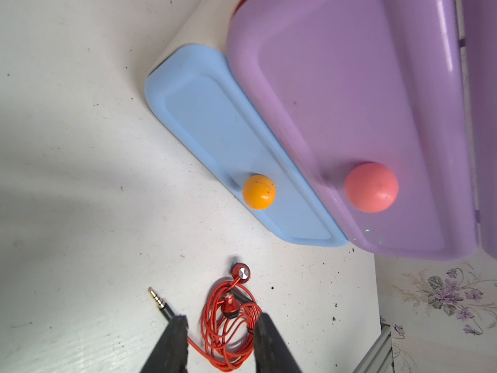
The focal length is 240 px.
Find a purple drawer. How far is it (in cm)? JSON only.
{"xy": [343, 45], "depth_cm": 8.8}
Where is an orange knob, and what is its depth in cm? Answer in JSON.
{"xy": [372, 181], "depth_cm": 12.1}
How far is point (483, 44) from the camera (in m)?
0.080
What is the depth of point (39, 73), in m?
0.126
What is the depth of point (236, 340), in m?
0.206
